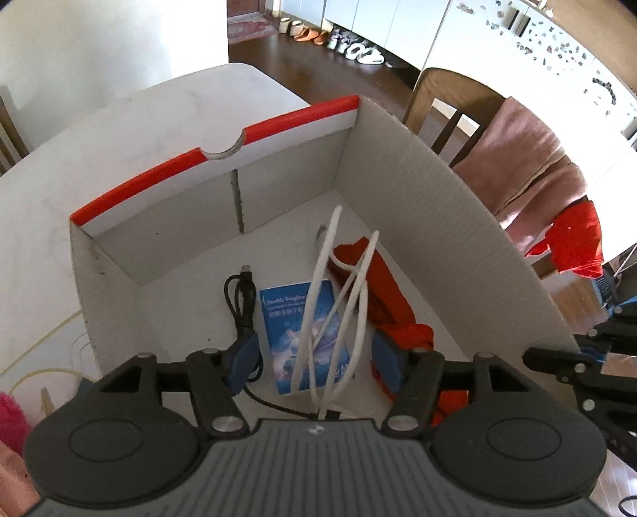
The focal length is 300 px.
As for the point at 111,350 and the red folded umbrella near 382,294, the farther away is the red folded umbrella near 382,294.
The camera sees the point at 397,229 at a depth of 231 mm.
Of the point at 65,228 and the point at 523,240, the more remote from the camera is the point at 523,240.
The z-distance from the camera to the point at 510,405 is 58 mm.
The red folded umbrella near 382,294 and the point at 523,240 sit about 427 mm from each other.
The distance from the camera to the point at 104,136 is 282 mm.
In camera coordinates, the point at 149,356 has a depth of 92 mm.
